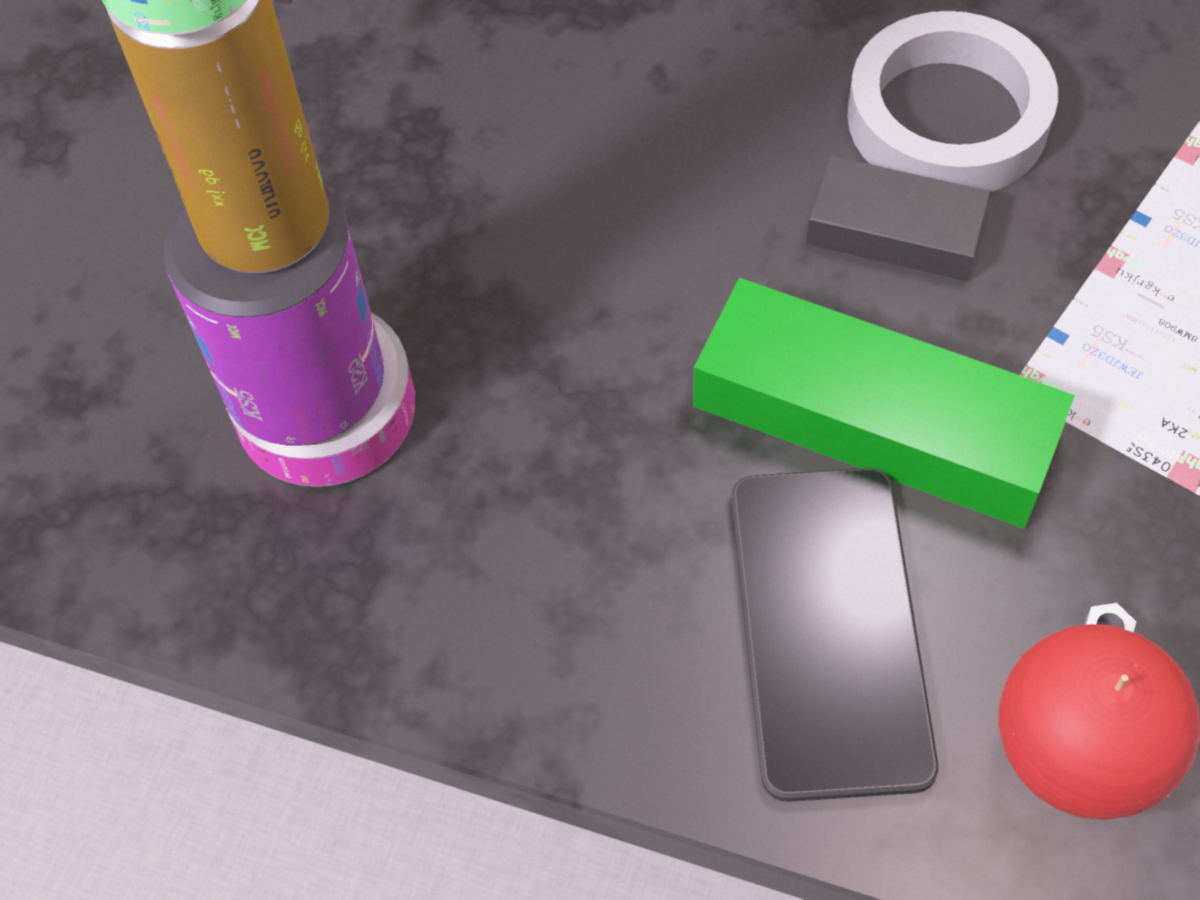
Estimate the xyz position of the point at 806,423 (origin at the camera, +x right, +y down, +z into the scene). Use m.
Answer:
(0.094, -0.012, 0.764)

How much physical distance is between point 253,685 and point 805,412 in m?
0.272

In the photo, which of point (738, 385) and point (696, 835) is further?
point (738, 385)

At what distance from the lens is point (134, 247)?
85.3 centimetres

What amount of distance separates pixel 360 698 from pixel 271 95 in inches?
10.65

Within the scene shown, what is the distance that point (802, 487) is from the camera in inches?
30.04

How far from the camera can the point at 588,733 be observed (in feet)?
2.353

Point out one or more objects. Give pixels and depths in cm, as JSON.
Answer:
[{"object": "phone", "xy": [831, 637], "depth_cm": 72.6}]

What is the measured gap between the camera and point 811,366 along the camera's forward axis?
2.508 feet

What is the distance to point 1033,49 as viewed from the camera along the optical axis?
0.867 meters

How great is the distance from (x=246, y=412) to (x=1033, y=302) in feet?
1.241

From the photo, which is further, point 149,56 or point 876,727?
point 876,727

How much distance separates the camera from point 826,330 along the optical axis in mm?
774

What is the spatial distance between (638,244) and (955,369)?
17.7 cm

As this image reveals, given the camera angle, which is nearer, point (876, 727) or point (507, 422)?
point (876, 727)

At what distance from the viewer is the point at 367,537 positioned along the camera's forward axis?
2.517 feet

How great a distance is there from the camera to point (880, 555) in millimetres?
745

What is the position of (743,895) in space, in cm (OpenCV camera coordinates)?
(11.0, 34.0, 128.7)
